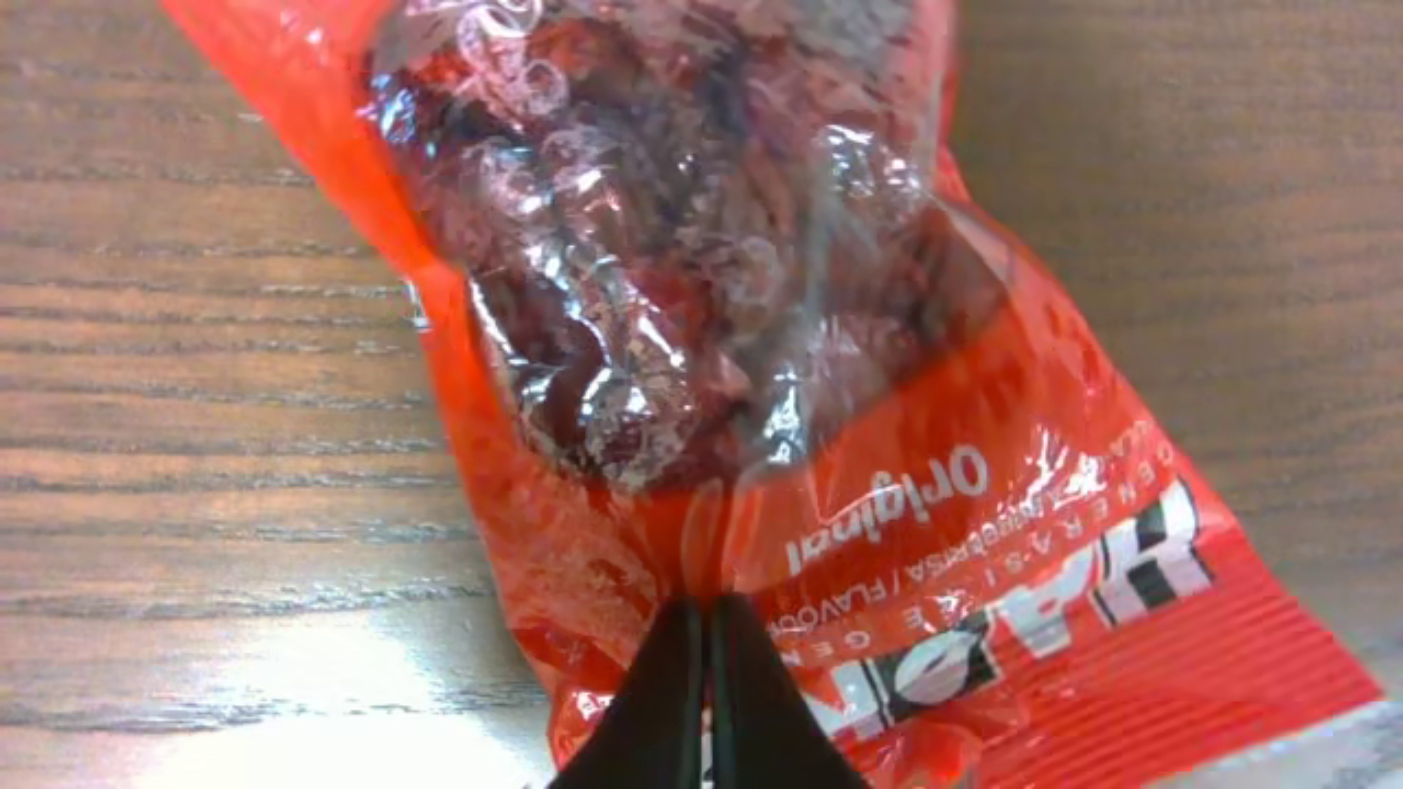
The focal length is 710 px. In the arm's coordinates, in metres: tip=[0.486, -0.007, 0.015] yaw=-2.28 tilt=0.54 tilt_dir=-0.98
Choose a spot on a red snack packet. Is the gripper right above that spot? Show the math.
Red snack packet: at (792, 406)
Going straight down, the gripper lands at: (671, 611)
Error right in the image ≈ 0.017 m
Error up in the image ≈ 0.034 m
Image right, in the arm's axes = (cos(yaw), sin(yaw)) = (cos(-2.28), sin(-2.28)) = (-0.651, -0.759)
Image up, in the arm's axes = (-sin(yaw), cos(yaw)) = (0.759, -0.651)
Move = error right × image right + error up × image up = 0.017 × (-0.651, -0.759) + 0.034 × (0.759, -0.651) = (0.015, -0.035) m
Goal = tip + move = (0.486, -0.007) + (0.015, -0.035) = (0.501, -0.042) m
Length of the move = √(0.015² + (-0.035)²) = 0.038 m
Lined up (within 0.02 m)? 0.038 ≥ 0.02, so no
